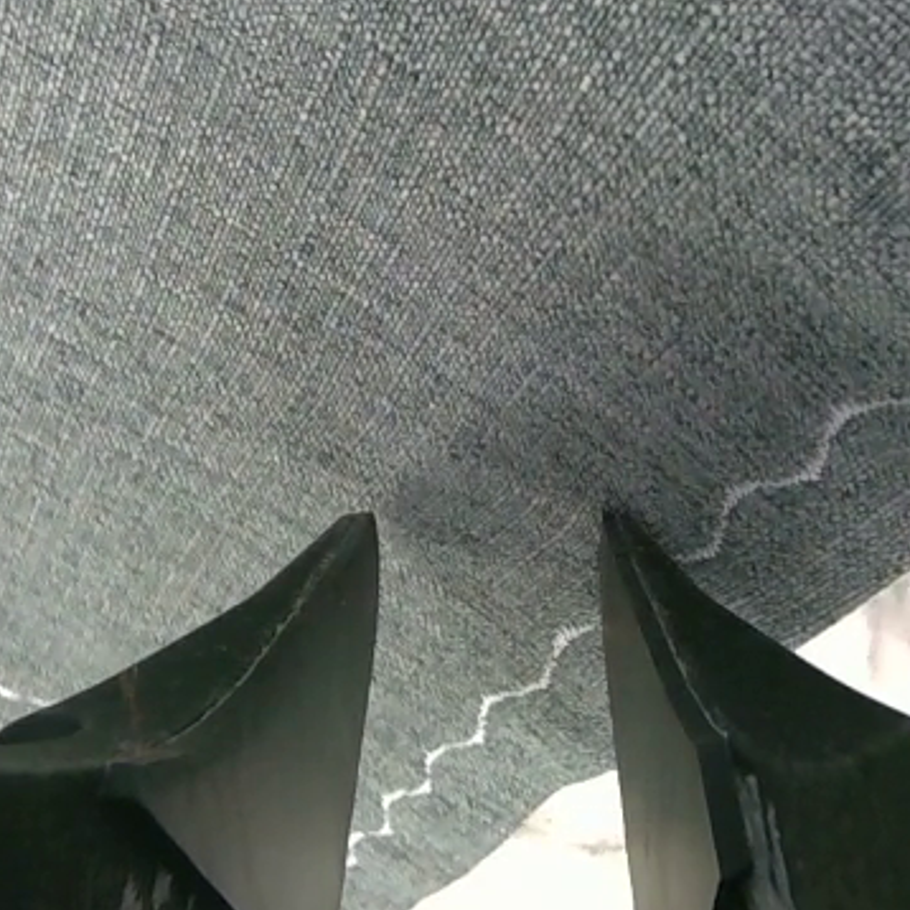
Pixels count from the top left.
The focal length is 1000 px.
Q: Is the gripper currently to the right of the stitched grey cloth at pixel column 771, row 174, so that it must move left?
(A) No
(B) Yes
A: (A)
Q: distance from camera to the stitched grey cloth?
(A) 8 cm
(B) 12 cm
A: (B)
